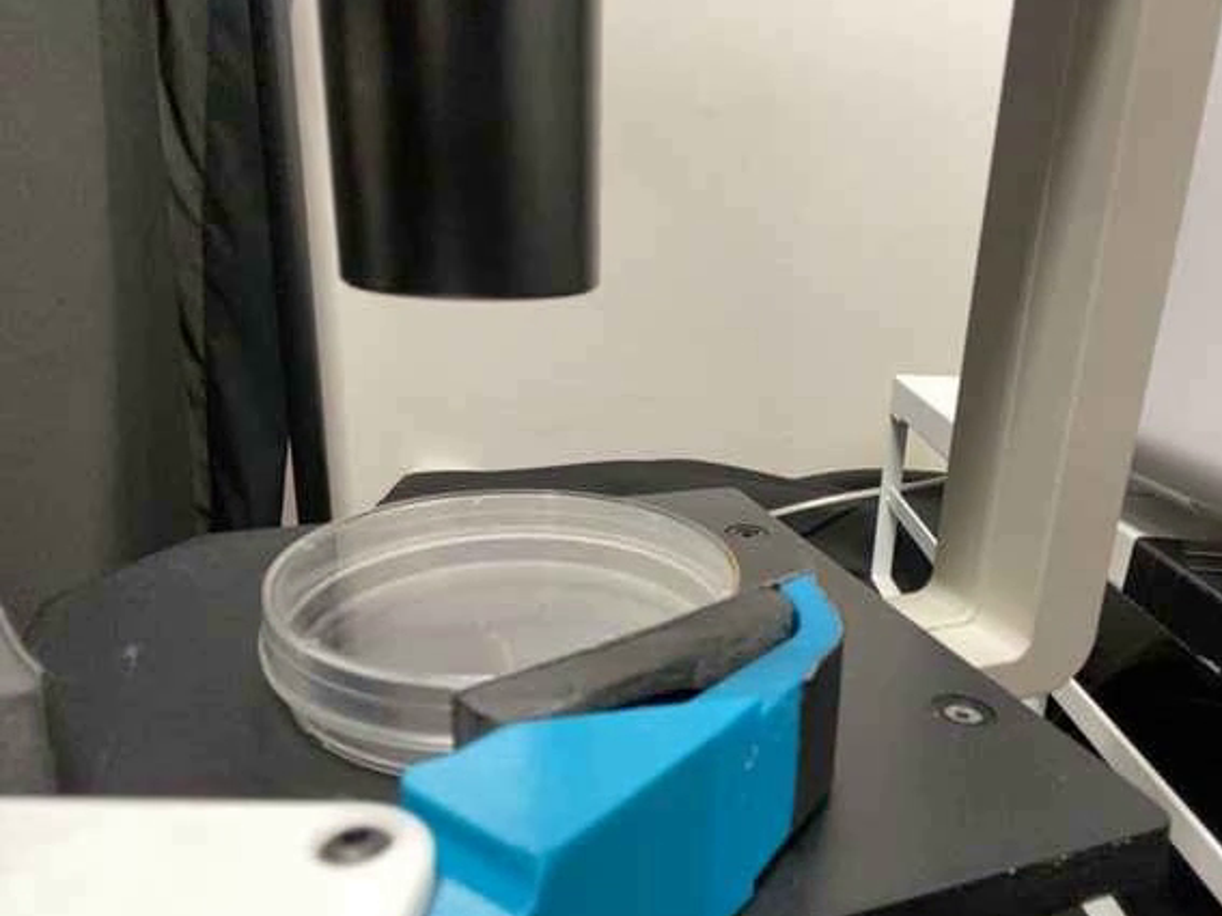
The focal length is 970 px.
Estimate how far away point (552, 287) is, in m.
0.153
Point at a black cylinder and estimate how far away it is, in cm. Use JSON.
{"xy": [462, 85], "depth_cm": 13.7}
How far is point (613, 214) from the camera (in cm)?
76.0
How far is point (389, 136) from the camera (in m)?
0.141
